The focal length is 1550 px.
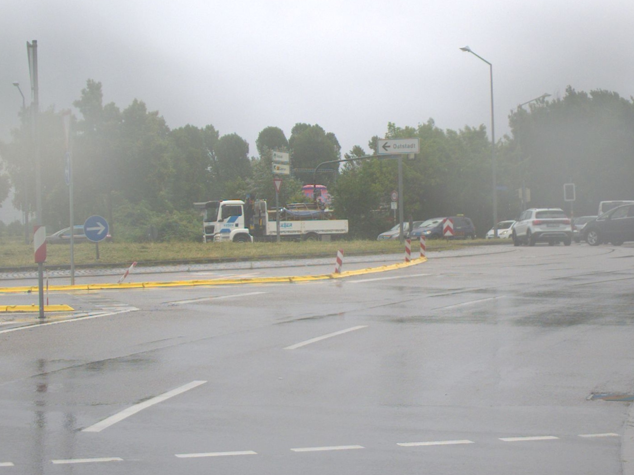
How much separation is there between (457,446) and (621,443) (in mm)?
1075

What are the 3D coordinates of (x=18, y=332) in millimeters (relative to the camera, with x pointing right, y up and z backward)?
(-3585, -1136, -18614)

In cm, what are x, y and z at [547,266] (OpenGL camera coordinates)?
(498, -62, -3352)

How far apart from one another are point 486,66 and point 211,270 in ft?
50.4

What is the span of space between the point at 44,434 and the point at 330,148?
84.4 feet

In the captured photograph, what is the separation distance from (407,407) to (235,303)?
75.5ft

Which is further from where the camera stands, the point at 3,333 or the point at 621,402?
the point at 3,333

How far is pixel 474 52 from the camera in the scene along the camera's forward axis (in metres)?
45.2

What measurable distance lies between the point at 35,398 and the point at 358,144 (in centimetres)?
2634

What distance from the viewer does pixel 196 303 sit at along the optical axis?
2336cm

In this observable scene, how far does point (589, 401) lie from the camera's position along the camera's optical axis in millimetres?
12235

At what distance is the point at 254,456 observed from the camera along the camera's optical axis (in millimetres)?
9468

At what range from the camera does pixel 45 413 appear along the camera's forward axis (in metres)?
20.9

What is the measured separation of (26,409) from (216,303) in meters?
3.74

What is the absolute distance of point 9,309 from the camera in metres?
22.0

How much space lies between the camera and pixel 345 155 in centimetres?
4586

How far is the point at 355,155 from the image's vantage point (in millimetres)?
45706

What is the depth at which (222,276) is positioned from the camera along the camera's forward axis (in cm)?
3124

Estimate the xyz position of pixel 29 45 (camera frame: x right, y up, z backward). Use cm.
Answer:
(-387, 256, -2079)
